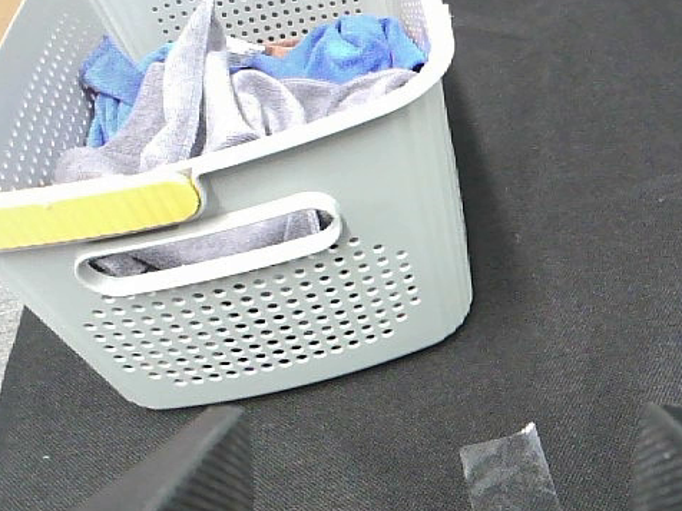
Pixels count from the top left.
If I want the fingers aimed exactly at the grey-purple towel near x=260, y=109, how do I shift them without going forward?
Answer: 10.8 cm to the left, 0.9 cm up
To center the gripper on the grey basket near x=274, y=318, go left or right?
Answer: left
From the fingertips, how far forward (along the gripper axis) is the grey basket near x=274, y=318?
Answer: 23.9 cm
